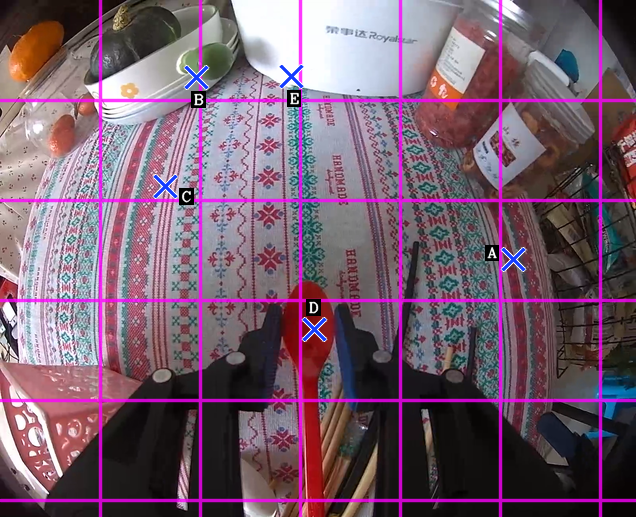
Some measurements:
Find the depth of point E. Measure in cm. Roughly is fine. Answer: 17 centimeters.
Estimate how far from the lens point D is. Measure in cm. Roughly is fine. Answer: 12 centimeters.
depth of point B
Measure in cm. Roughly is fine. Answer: 15 centimeters.
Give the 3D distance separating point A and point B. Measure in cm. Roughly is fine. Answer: 30 centimeters.
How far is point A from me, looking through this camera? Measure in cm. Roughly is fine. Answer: 15 centimeters.
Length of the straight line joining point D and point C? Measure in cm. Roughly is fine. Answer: 15 centimeters.
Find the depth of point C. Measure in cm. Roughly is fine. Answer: 16 centimeters.
